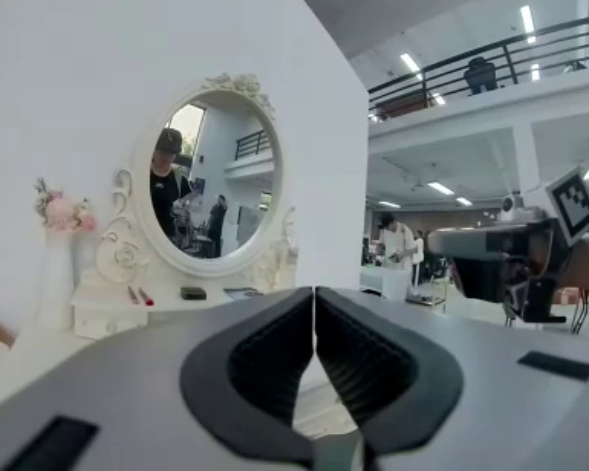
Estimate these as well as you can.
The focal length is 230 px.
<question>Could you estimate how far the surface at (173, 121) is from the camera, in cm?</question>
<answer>Looks like 62.2 cm.</answer>
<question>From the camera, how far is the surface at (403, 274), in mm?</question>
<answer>Looks like 2596 mm.</answer>
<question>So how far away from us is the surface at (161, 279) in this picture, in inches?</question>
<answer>Maybe 25.6 in.</answer>
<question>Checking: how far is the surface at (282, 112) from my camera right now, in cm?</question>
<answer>About 84.7 cm.</answer>
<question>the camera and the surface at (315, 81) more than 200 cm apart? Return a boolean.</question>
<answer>false</answer>
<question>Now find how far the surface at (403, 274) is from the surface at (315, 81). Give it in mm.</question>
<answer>About 2353 mm, straight-line.</answer>
